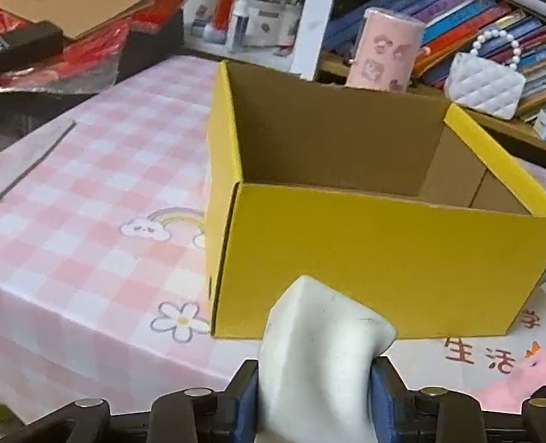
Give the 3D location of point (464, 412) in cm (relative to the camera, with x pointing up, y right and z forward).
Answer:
(-3.7, 3.7, 8.7)

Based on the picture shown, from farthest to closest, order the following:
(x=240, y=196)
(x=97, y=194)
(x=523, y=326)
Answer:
(x=97, y=194) > (x=523, y=326) > (x=240, y=196)

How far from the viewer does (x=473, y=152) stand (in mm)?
434

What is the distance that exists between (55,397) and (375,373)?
318 mm

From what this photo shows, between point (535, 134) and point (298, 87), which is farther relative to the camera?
point (535, 134)

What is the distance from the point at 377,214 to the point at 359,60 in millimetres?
438

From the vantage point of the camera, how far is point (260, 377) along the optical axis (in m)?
0.13

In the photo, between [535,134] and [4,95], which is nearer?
[4,95]

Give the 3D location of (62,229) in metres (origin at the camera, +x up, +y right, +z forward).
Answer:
(-0.005, -0.170, 0.379)

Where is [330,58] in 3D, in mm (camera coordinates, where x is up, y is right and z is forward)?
(276, 93, 808)

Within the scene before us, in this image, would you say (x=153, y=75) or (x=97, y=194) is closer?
(x=97, y=194)

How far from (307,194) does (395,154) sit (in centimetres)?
26.6

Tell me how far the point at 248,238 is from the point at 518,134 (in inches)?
25.43

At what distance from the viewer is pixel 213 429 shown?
0.318 ft

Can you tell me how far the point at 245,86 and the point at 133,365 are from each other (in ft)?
0.85

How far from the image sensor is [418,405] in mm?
101

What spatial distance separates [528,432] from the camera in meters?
0.08

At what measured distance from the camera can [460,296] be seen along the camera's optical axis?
0.33m

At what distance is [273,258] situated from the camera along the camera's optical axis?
28.6cm

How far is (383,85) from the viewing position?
2.134ft

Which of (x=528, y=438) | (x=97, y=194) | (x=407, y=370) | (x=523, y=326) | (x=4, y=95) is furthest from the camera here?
(x=4, y=95)

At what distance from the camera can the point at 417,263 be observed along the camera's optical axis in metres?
0.30

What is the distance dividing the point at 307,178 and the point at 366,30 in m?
0.26
